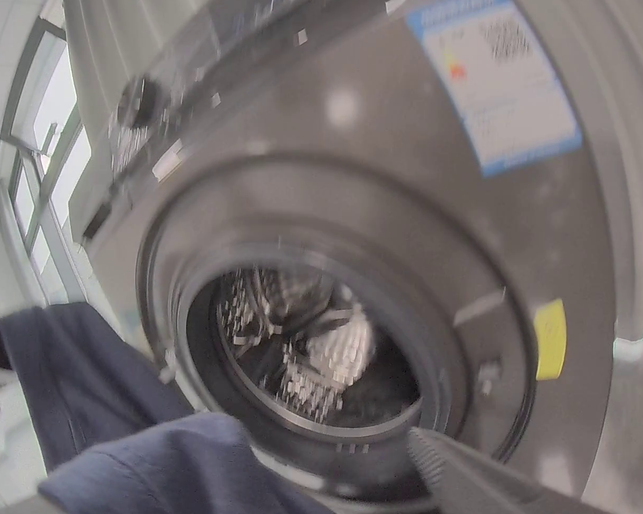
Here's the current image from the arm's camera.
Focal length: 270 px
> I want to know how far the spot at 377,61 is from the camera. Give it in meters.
About 0.152 m.
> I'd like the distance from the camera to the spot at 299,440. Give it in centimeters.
About 34.6 cm.
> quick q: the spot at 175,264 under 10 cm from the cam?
No.
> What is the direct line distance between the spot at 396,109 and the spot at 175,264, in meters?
About 0.263 m.
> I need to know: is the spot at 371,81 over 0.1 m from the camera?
Yes.
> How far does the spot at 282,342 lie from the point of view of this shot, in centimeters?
About 62.8 cm.
